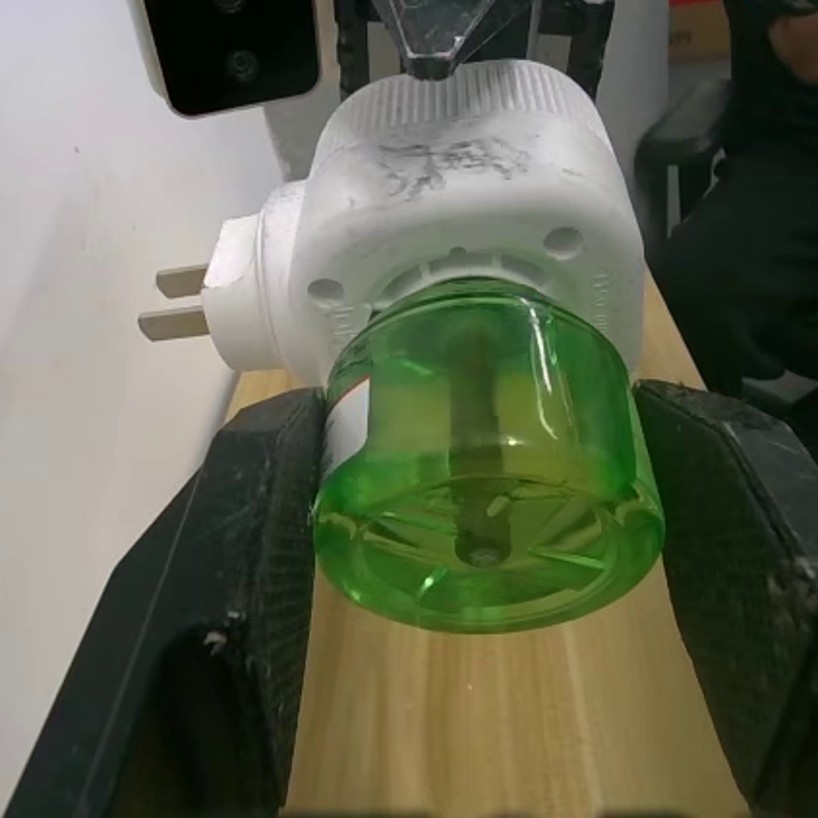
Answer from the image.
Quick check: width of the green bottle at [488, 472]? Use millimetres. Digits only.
35
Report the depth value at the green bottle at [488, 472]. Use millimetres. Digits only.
75
